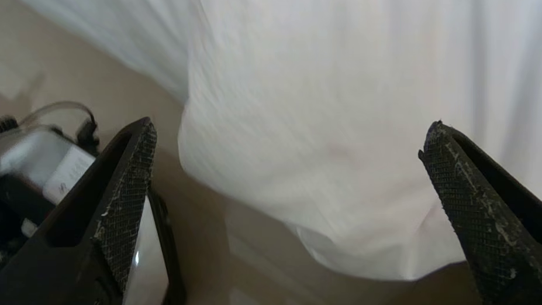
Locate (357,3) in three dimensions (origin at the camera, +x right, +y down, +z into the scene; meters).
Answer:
(0.059, -0.103, 0.261)

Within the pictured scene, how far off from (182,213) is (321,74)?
0.649m

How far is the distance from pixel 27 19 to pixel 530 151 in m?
1.125

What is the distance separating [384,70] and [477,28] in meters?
0.061

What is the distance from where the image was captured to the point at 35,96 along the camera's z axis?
0.921 m

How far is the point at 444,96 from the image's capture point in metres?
0.262

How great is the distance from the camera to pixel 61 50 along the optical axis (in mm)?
942

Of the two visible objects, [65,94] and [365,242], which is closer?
[365,242]

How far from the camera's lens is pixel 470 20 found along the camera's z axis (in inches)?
9.53

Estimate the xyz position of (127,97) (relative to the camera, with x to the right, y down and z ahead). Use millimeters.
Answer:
(-346, -133, 907)

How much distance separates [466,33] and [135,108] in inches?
31.39

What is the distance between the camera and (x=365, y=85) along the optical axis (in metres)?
0.276

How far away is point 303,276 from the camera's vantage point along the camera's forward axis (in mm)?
817

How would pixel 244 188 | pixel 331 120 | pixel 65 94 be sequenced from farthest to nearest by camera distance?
pixel 65 94 > pixel 244 188 > pixel 331 120

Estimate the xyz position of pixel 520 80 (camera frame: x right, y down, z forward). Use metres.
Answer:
(0.155, -0.045, 0.237)

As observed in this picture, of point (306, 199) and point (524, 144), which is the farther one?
point (306, 199)

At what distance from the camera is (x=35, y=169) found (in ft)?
2.181

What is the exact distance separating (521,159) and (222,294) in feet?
2.353

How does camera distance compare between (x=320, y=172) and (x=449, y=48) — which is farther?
(x=320, y=172)

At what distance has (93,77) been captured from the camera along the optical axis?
3.029ft

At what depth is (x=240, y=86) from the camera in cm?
31.8

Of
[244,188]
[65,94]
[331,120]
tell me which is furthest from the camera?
[65,94]

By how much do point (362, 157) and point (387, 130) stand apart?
0.097 ft
